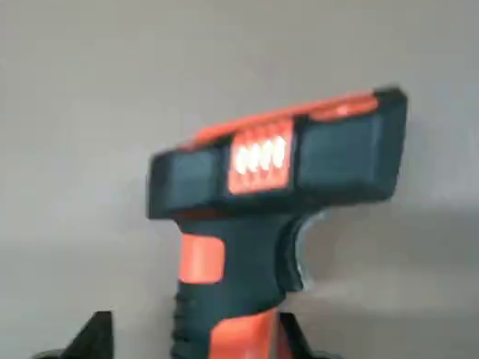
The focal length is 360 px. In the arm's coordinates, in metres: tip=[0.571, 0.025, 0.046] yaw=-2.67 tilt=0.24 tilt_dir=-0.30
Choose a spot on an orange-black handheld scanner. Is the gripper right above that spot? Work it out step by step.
Orange-black handheld scanner: pixel (274, 194)
Going straight down, the gripper lands at: (196, 324)
Error right in the picture ≈ 0.036 m
Error up in the picture ≈ 0.052 m
Picture right, in the arm's axes = (cos(yaw), sin(yaw)) = (cos(-2.67), sin(-2.67)) = (-0.891, -0.454)
Picture up, in the arm's axes = (-sin(yaw), cos(yaw)) = (0.454, -0.891)
Move = error right × picture right + error up × picture up = 0.036 × (-0.891, -0.454) + 0.052 × (0.454, -0.891) = (-0.008, -0.063) m
New position = tip + move = (0.571, 0.025) + (-0.008, -0.063) = (0.563, -0.038) m
Length of the move = √((-0.008)² + (-0.063)²) = 0.064 m
Lined up (within 0.02 m)? 0.064 ≥ 0.02, so no
